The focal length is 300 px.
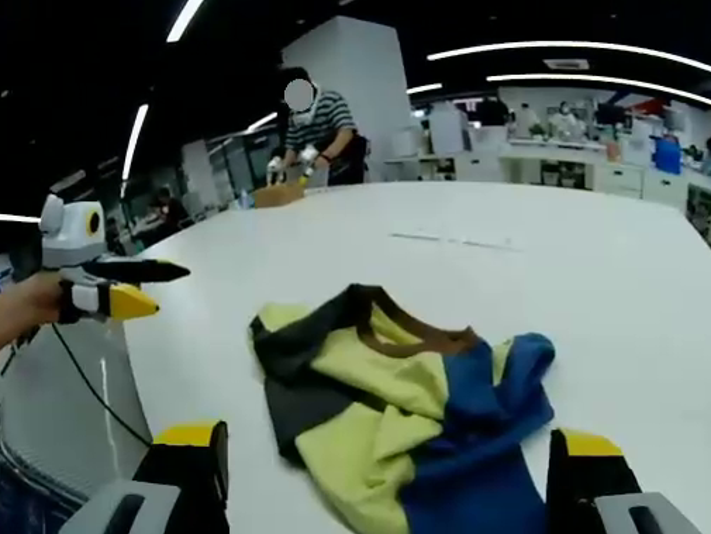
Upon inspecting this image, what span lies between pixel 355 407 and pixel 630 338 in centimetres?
30.5

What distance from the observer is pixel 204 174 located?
483.9 centimetres

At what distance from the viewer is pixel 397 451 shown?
0.181 metres

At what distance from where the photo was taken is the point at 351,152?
1.764 m

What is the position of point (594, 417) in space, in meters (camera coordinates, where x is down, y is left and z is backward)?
(0.119, -0.192, -0.160)

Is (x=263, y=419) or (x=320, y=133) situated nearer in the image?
(x=263, y=419)

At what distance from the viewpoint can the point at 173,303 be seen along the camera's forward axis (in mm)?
566

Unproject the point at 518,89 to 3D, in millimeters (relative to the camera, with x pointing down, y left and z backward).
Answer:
(-3697, -3170, -4612)

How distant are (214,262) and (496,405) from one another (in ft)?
2.523

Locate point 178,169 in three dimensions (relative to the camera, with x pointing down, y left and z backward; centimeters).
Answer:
(-179.5, 322.0, -452.1)

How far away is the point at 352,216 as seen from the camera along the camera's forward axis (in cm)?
88.8

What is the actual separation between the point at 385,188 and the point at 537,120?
16.467 ft

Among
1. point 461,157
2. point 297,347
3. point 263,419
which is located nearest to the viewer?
point 263,419

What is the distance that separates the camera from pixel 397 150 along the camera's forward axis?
8.823ft

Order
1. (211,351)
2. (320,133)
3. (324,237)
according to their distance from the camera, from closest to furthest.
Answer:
(211,351) → (324,237) → (320,133)

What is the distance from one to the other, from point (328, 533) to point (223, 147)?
5.823 meters

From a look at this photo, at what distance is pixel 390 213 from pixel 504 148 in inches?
74.48

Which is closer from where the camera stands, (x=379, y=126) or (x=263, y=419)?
(x=263, y=419)

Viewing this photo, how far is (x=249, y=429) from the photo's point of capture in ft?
0.783

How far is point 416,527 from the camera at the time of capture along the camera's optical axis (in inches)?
5.02

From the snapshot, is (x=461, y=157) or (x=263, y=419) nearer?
(x=263, y=419)

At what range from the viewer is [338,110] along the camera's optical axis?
1650mm

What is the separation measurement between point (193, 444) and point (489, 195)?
0.953m
